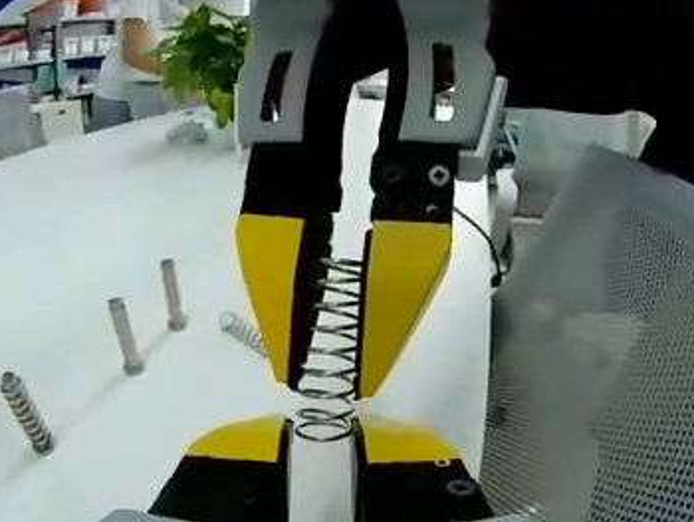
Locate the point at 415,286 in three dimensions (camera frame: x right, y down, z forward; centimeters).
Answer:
(1.7, 0.6, 10.1)

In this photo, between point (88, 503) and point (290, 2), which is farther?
point (88, 503)

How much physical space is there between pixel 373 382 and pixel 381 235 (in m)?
0.037

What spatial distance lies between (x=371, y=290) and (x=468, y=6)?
9.1 centimetres

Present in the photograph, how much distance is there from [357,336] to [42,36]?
456.4cm

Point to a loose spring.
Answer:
[326,336]

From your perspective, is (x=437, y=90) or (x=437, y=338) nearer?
(x=437, y=90)

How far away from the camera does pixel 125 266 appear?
1.309ft

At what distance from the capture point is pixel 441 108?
0.109 metres

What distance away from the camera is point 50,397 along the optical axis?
227 mm

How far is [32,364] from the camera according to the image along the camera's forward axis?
0.823 ft

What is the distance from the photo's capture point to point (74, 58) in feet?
12.011

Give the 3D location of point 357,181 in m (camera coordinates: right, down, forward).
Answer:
(0.018, -0.131, 0.689)

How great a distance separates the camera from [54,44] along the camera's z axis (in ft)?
9.873

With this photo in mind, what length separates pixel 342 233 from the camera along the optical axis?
49.9 cm

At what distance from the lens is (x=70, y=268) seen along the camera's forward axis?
384mm

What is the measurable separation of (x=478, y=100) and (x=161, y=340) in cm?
28.7

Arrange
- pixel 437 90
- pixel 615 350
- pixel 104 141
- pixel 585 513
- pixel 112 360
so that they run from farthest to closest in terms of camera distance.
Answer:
pixel 104 141, pixel 112 360, pixel 615 350, pixel 585 513, pixel 437 90
